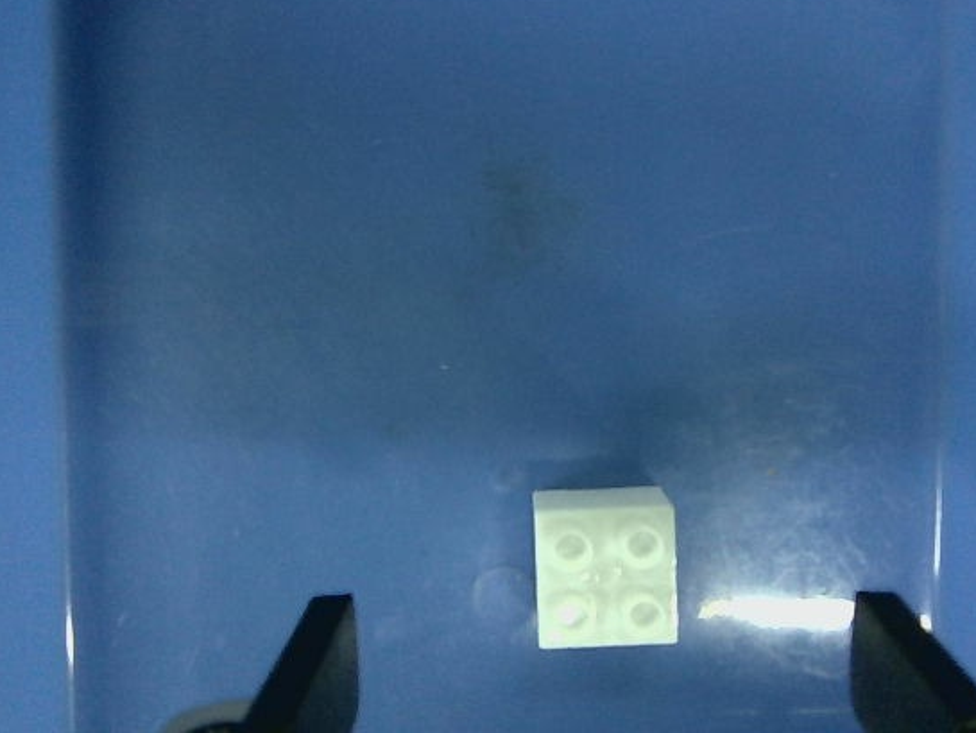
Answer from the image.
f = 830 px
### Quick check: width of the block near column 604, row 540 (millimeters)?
Around 33 millimeters.

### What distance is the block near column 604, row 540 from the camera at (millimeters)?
Around 197 millimeters.

